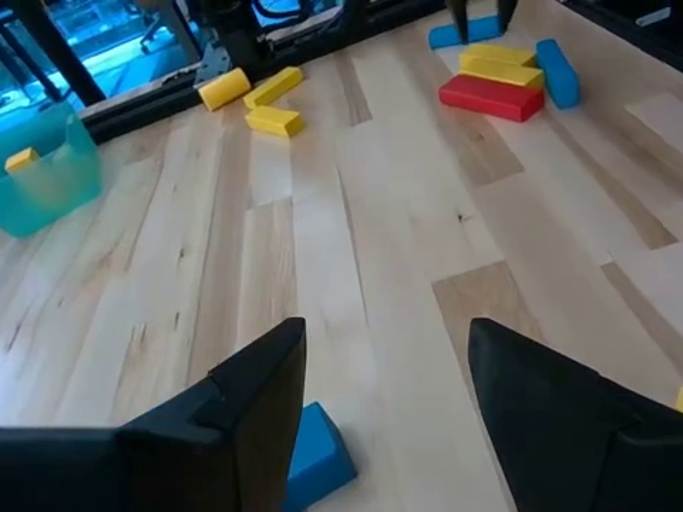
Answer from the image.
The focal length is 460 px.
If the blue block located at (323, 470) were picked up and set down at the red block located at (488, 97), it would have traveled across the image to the right.
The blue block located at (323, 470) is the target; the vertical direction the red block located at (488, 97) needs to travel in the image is down.
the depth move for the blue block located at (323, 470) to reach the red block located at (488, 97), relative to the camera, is farther
